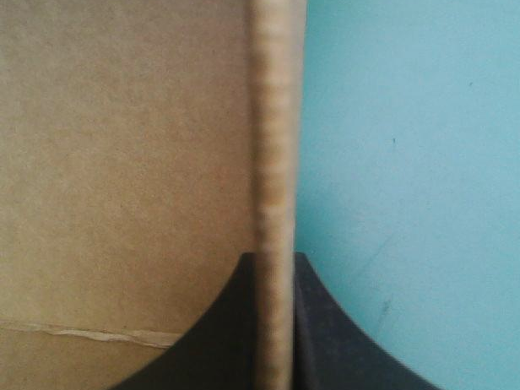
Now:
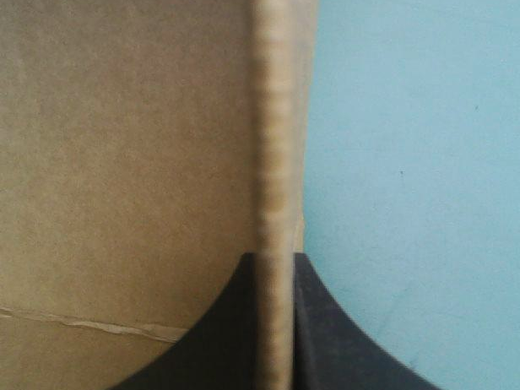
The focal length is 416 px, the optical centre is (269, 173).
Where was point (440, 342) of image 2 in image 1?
[406, 281]
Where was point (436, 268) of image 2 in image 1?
[409, 216]
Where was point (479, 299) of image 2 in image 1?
[446, 245]
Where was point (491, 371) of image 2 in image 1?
[451, 309]
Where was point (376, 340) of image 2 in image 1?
[348, 276]
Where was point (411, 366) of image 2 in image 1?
[378, 300]
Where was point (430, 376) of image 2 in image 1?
[394, 310]
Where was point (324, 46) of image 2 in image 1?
[325, 14]
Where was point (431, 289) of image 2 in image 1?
[403, 235]
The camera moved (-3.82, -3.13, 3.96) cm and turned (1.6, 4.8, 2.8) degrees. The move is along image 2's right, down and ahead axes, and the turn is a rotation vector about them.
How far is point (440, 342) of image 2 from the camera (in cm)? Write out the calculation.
Match in image 1: (406, 281)
Lens distortion: small
Without the rotation = (406, 281) rotated by (-1.6, -4.8, -2.8) degrees = (374, 285)
Parallax in x = 374 - 440 = -66 px
Pixels from centre = 374 - 269 = 105 px
Depth = (focal length · move right - pixels from centre · move ahead) / parallax = (416 · (-3.82) - 105 · 3.96) / (-66) = (-1589.12 - 415.8) / (-66) = -2004.92 / (-66) = 30.4 cm
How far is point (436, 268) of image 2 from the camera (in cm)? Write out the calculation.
Match in image 1: (409, 216)
Lens distortion: small
Without the rotation = (409, 216) rotated by (-1.6, -4.8, -2.8) degrees = (374, 221)
Parallax in x = 374 - 436 = -62 px
Pixels from centre = 374 - 269 = 105 px
Depth = (focal length · move right - pixels from centre · move ahead) / parallax = (416 · (-3.82) - 105 · 3.96) / (-62) = (-1589.12 - 415.8) / (-62) = -2004.92 / (-62) = 32.3 cm
